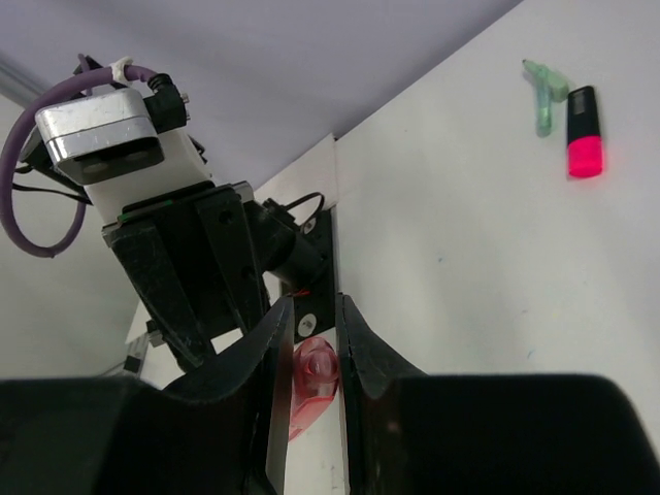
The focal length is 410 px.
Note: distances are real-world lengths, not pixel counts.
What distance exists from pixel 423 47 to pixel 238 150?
0.355 meters

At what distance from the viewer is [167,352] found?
28.90 inches

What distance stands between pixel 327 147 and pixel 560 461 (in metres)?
0.691

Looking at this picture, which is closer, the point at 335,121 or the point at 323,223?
the point at 323,223

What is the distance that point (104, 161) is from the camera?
173mm

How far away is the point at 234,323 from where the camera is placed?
0.742 feet

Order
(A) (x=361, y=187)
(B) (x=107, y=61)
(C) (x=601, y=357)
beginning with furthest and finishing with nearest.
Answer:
1. (B) (x=107, y=61)
2. (A) (x=361, y=187)
3. (C) (x=601, y=357)

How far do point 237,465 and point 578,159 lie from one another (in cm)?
38.6

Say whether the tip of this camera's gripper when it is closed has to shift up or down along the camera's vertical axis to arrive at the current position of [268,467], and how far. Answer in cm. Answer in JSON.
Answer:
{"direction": "down", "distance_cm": 2.1}

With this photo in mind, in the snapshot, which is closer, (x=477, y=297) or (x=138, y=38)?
(x=477, y=297)

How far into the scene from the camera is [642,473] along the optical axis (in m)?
0.030

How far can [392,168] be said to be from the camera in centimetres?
54.9

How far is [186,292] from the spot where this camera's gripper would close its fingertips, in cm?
9.7

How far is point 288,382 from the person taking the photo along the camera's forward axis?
10.9 cm

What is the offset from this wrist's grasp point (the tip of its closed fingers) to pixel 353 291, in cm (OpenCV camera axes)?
(3.0, 2.9, 33.4)

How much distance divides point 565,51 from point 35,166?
1.652 ft

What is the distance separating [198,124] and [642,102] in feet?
2.022

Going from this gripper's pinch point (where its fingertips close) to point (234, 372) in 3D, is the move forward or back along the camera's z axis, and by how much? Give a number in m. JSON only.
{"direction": "back", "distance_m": 0.070}

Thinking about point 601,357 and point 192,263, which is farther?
point 601,357

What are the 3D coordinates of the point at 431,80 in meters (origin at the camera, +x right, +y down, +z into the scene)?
(0.144, -0.246, 0.588)

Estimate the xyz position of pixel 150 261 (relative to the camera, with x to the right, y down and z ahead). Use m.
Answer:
(-0.088, 0.005, 0.197)

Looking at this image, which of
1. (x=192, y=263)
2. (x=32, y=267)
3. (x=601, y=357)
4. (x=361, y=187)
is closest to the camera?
(x=192, y=263)

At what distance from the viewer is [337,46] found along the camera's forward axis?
1.994 feet

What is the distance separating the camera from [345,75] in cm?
64.1

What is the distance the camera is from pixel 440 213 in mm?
450

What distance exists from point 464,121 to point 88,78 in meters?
0.424

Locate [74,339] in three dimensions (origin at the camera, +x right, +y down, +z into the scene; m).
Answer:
(-0.857, 0.297, 1.344)
